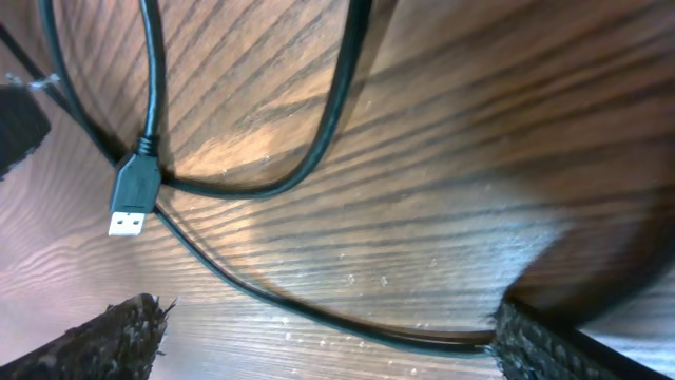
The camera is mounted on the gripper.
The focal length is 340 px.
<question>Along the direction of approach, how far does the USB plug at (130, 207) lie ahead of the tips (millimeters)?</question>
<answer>I'd say 53 millimeters.</answer>
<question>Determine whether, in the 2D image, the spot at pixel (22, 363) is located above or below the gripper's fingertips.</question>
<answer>In the 2D image, the spot at pixel (22, 363) is below the gripper's fingertips.</answer>
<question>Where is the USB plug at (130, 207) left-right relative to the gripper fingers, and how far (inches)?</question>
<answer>3.4 inches to the left, approximately.</answer>
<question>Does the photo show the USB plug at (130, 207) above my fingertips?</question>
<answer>Yes.</answer>
